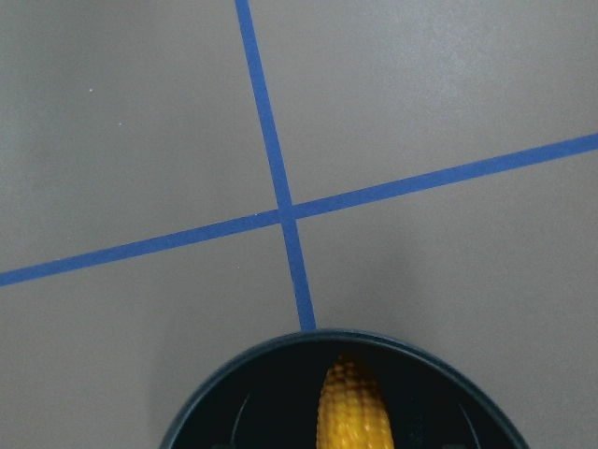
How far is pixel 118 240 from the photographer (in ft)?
1.012

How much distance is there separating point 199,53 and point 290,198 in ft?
0.439

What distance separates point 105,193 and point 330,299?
7.16 inches

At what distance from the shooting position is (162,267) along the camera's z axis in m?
0.299

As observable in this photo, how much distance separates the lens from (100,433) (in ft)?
0.939

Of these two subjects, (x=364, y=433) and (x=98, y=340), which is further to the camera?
(x=98, y=340)

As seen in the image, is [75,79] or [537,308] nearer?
[537,308]

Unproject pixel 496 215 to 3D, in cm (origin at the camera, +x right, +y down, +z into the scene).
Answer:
(12.3, -0.5, 26.8)

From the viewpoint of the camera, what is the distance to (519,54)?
0.927 ft

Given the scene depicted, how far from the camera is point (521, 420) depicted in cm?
24.7

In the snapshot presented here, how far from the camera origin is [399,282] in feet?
0.889

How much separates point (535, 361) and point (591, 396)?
0.034 meters

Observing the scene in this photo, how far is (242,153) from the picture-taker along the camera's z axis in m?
0.303

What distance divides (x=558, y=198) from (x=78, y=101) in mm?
347

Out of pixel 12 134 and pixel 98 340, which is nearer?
pixel 98 340

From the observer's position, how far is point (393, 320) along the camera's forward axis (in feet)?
0.879

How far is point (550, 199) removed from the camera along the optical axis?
0.264 m

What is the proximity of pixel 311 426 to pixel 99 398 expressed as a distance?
5.74 inches

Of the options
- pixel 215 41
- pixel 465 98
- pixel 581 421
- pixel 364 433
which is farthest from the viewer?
pixel 215 41

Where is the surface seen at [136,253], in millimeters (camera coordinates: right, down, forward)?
(-115, 21, 304)

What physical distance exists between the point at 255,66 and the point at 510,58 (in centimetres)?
17.4

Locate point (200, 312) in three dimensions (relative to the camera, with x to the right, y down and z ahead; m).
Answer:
(-0.066, 0.060, 0.289)

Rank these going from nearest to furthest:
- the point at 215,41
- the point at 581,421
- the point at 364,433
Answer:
the point at 364,433 < the point at 581,421 < the point at 215,41
